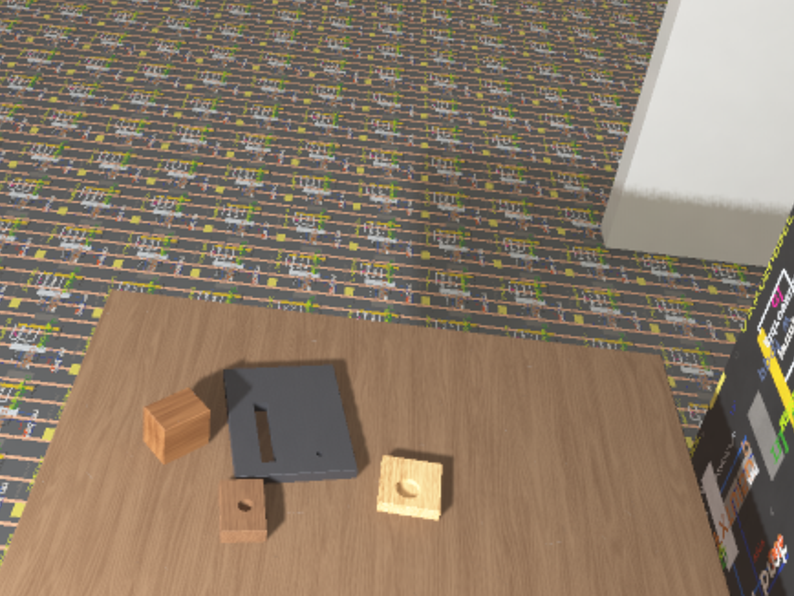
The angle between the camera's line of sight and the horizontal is 38°.
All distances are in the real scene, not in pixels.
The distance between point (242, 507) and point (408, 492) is 16 cm.
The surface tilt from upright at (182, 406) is 90°.
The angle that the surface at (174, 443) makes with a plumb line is 0°.
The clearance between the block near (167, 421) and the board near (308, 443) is 2 cm.
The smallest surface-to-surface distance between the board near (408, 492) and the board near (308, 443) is 2 cm.
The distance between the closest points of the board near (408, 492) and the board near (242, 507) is 11 cm.
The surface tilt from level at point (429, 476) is 0°.
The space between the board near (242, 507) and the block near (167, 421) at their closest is 5 cm.
